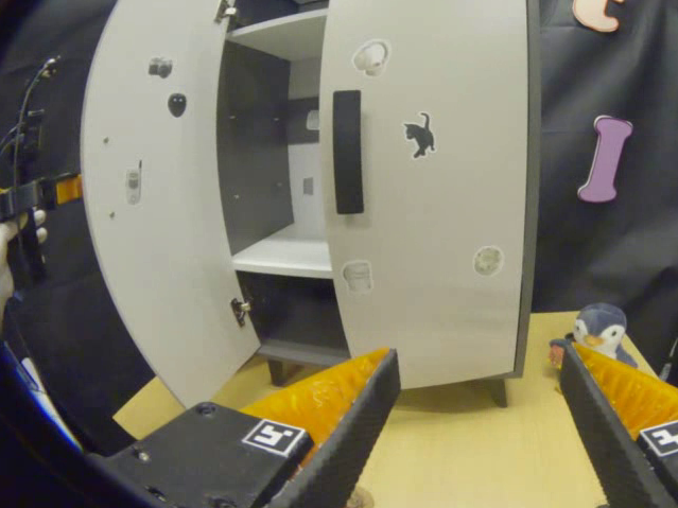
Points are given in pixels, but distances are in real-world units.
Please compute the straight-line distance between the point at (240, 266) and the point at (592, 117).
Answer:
~93.4 cm
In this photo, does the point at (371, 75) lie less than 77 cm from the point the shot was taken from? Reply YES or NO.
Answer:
YES
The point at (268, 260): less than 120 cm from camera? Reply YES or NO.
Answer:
YES
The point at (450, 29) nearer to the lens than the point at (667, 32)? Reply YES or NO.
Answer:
YES
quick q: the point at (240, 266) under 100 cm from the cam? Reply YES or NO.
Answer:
YES
